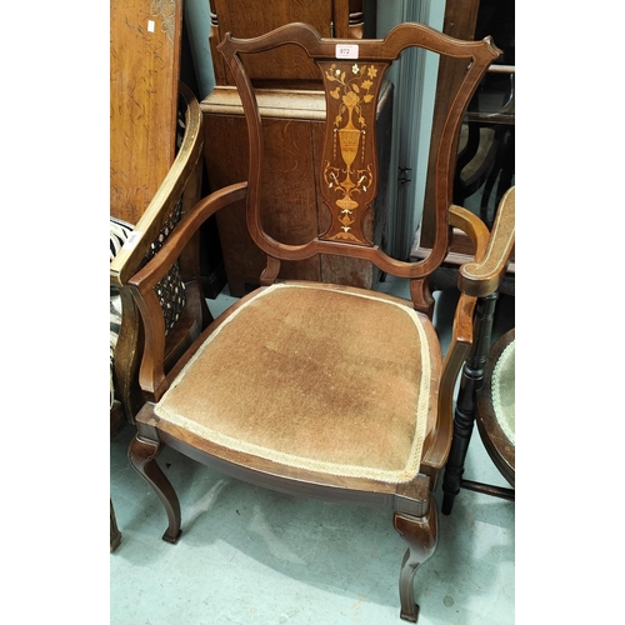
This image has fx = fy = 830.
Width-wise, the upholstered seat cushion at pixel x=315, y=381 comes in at 0.43 metres.
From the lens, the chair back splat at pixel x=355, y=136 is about 1.45 metres away.
